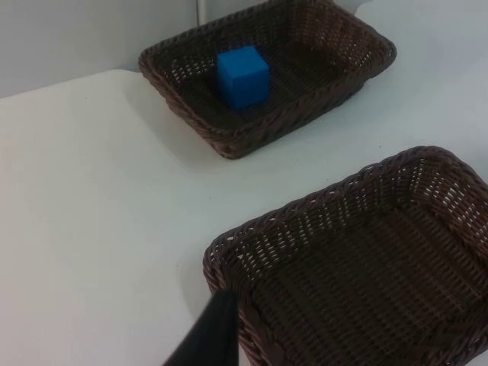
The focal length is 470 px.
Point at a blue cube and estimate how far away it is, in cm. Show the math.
Position in the image: (242, 72)
Endpoints: (236, 50), (250, 104)
Size in the image = √((250 − 236)² + (104 − 50)²) = 56 px
Real size ≈ 6.9 cm
Depth = focal length × real size ÷ size in the image = 470 × 6.9 ÷ 56 = 57.9 cm
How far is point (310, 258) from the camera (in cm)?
47.4
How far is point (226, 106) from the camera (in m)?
0.603
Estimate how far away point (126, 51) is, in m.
0.654
